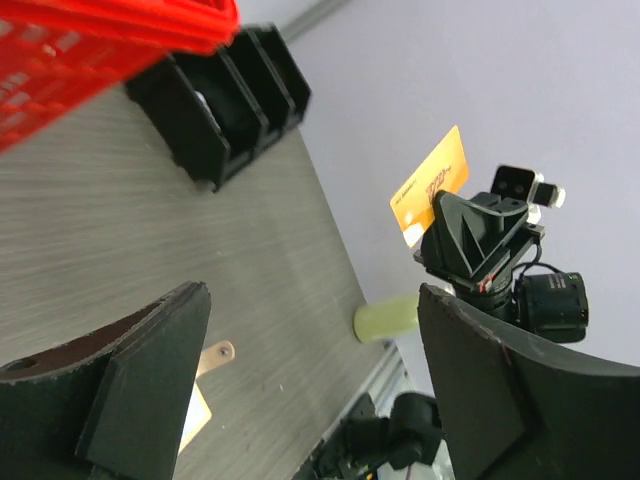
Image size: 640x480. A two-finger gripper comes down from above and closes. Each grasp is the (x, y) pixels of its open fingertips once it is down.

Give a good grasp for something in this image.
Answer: [[198, 327], [221, 385]]

